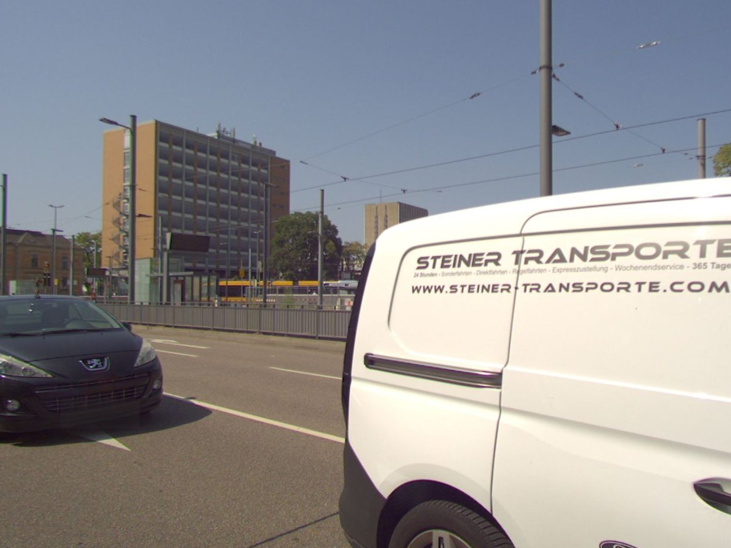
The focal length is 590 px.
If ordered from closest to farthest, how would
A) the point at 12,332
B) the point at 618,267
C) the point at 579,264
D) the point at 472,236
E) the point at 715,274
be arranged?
the point at 715,274, the point at 618,267, the point at 579,264, the point at 472,236, the point at 12,332

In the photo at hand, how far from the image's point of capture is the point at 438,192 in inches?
95.3

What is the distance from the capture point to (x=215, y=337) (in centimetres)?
2014

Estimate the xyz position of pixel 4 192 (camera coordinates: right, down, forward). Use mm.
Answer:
(-23549, -5220, 40985)

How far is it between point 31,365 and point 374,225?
4912 mm

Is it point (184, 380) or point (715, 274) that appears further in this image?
point (184, 380)

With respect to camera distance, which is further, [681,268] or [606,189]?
[606,189]

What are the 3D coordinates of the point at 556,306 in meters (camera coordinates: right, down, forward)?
(0.61, 0.10, 1.82)

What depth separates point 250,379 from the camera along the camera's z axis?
404 inches

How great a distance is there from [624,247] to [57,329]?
7.79 meters

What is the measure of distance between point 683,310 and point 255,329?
58.5 ft

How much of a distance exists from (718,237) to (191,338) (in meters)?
20.1

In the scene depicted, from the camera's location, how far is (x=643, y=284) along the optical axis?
175 centimetres

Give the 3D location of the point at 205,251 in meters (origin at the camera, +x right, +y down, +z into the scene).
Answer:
(-6.43, -0.88, 24.58)

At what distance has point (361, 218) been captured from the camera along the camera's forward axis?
260 centimetres

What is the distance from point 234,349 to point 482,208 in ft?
49.5

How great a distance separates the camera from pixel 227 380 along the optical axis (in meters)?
10.1

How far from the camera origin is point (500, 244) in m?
2.06

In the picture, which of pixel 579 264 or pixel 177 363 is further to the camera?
pixel 177 363

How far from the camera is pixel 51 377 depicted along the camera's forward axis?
5.88 m

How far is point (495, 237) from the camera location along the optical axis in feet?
7.19

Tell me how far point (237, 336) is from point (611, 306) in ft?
59.8

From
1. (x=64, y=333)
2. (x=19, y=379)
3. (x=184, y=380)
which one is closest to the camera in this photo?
(x=19, y=379)
